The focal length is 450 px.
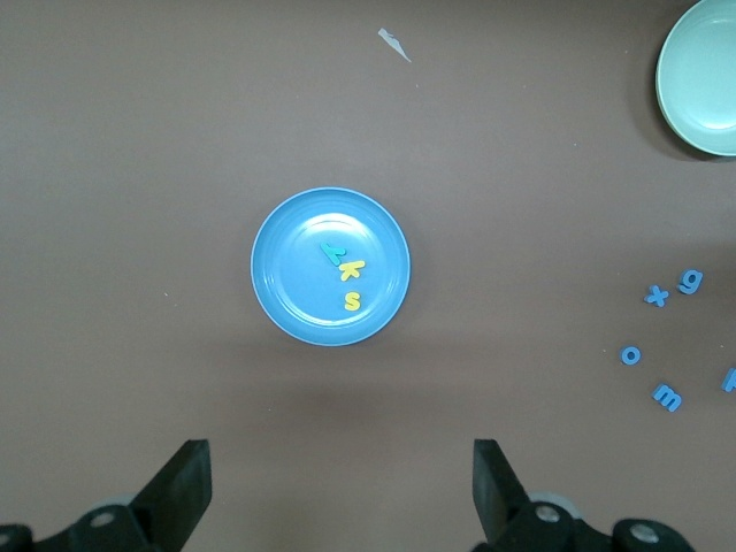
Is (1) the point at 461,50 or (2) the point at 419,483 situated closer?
(1) the point at 461,50

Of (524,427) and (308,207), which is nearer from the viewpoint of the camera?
(308,207)

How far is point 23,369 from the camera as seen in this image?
0.578 metres

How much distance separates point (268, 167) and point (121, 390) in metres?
0.352

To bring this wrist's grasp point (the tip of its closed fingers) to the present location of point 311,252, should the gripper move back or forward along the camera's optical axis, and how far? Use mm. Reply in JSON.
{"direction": "forward", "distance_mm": 402}

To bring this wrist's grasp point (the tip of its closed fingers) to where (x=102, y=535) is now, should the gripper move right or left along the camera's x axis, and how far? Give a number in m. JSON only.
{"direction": "left", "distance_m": 0.049}

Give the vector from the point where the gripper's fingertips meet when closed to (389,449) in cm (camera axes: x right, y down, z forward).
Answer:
(3.4, 16.6, 43.9)

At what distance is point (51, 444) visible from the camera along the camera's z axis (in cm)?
58.9

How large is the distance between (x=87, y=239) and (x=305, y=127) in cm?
31.2

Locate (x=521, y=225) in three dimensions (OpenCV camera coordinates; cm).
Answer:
(19.5, -7.2, 58.0)

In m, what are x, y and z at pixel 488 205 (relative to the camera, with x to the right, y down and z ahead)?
(0.151, -0.098, 0.576)

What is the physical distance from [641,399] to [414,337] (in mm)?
327

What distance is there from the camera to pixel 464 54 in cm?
55.5

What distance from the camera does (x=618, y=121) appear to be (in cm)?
57.0

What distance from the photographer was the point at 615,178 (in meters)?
0.577

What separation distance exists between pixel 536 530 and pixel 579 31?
631 millimetres

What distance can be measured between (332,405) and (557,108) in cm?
48.3

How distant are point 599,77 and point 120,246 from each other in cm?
65.0

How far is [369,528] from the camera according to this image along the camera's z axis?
614 mm

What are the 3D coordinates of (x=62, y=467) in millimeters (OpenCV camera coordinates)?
(-414, 250, 592)

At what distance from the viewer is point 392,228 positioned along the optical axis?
0.554 metres

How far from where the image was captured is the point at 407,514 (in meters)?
0.613

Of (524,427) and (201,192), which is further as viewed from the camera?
(524,427)

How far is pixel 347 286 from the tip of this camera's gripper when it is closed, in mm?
412

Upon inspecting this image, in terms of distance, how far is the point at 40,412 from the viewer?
585 mm
